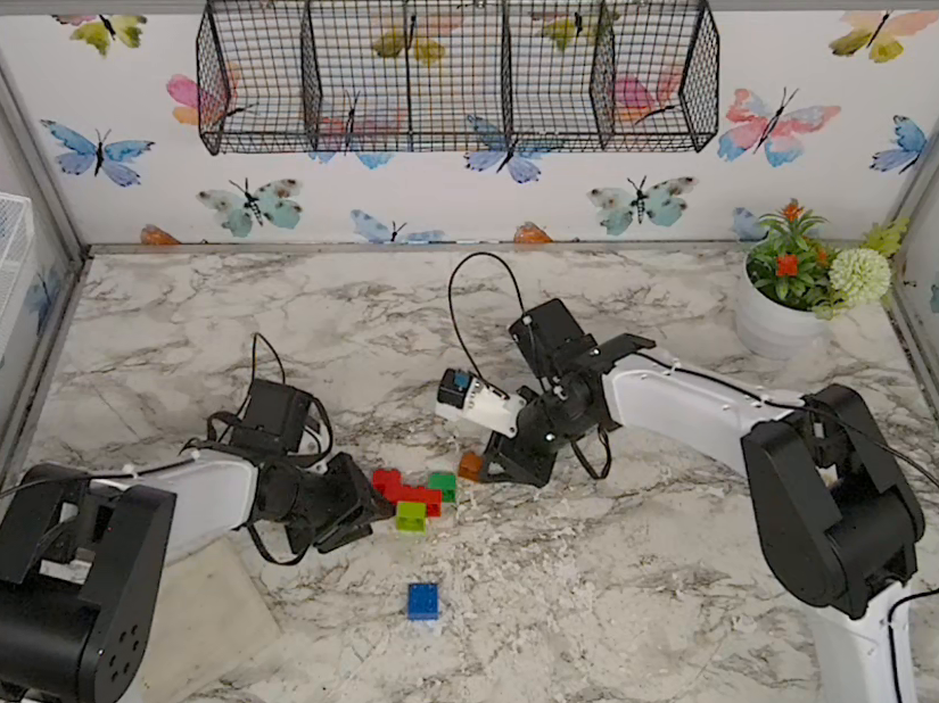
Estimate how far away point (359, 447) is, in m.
1.029
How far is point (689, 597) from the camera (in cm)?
91.0
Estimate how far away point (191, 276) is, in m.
1.212
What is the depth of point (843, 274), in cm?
98.8
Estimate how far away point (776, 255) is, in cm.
101.2
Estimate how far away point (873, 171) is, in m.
1.175
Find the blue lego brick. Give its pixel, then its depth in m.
(425, 598), 0.891 m
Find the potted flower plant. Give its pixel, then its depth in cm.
(791, 287), 100.7 cm
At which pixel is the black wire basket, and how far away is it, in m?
(346, 55), 0.992 m
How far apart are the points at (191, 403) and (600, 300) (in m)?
0.558
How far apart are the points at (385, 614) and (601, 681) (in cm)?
22.9
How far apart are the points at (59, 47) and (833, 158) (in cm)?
99.8
